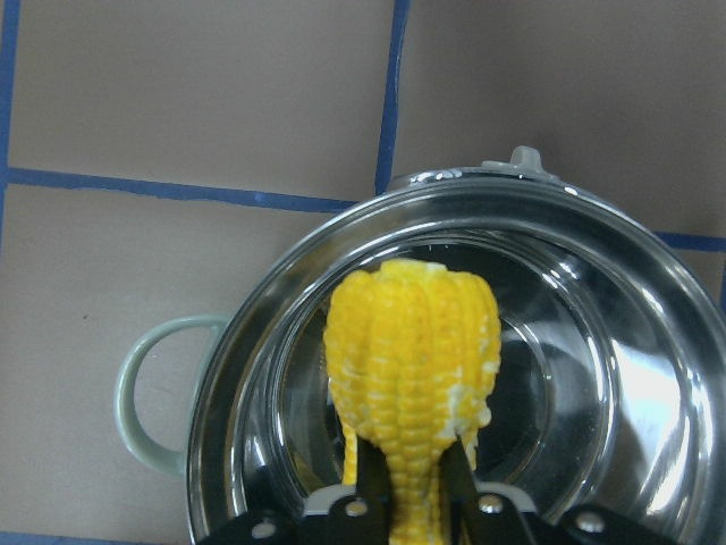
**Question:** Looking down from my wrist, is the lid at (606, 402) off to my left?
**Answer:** no

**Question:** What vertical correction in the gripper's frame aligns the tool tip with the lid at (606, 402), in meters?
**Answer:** Shift 0.027 m down.

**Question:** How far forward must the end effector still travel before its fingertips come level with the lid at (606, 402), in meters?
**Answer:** 0.126 m.

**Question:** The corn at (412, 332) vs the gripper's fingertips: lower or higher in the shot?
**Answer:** In the shot, the corn at (412, 332) appears higher than the gripper's fingertips.

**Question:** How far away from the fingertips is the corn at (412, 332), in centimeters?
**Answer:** Distance is 4.3 cm.

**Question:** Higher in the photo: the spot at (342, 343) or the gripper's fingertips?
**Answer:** The spot at (342, 343) is higher in the photo.

